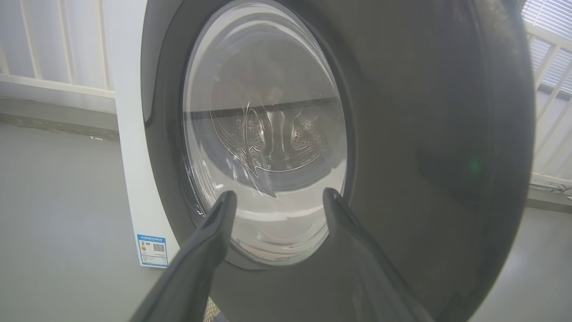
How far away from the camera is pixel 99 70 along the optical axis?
1018 mm

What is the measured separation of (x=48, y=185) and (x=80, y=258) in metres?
0.417

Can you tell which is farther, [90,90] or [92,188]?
[90,90]

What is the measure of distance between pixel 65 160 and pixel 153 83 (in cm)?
97.4

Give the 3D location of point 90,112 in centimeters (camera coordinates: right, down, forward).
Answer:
(-108.3, -24.3, 117.9)

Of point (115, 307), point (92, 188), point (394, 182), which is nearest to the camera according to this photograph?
point (394, 182)

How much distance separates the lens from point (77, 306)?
1.476 ft

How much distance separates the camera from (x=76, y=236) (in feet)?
1.979

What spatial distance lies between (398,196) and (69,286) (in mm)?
728

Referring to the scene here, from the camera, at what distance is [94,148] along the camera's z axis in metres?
1.041

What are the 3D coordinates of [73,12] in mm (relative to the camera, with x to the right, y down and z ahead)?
(-924, -630, 894)

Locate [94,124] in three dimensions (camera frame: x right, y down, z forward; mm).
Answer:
(-973, -159, 1085)

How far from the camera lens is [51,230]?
23.72 inches

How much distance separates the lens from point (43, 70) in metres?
0.999

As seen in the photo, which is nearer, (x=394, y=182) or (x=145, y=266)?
(x=394, y=182)

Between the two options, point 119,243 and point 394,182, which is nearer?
point 394,182

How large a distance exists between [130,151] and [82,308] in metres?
0.374

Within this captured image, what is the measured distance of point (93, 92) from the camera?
1.068 meters

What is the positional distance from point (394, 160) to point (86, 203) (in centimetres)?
96.6

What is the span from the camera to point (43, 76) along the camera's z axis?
3.323ft

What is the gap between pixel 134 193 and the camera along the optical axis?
1.468ft

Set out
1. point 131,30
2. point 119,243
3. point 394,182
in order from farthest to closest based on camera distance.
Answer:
point 119,243
point 131,30
point 394,182

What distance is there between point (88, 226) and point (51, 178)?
36.0 cm
